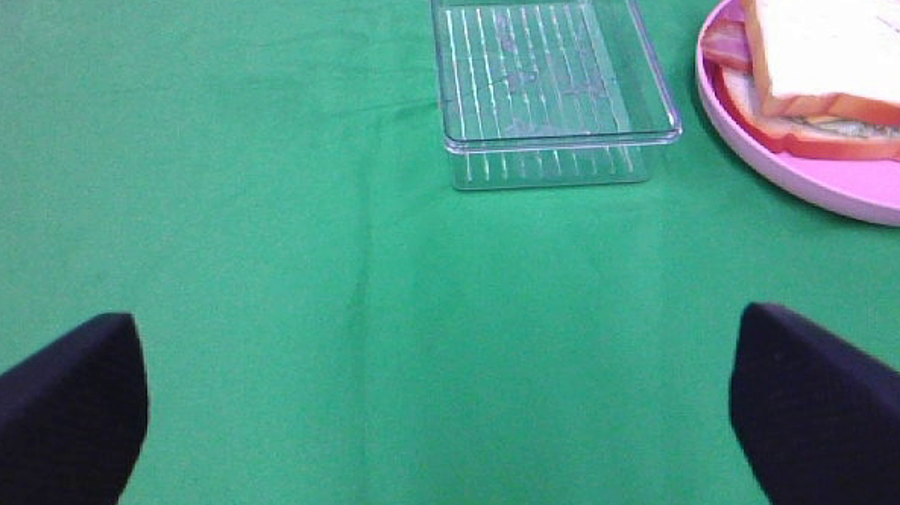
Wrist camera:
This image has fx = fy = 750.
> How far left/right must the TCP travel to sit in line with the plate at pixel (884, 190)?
Right: 0.266 meters
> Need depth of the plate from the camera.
0.443 meters
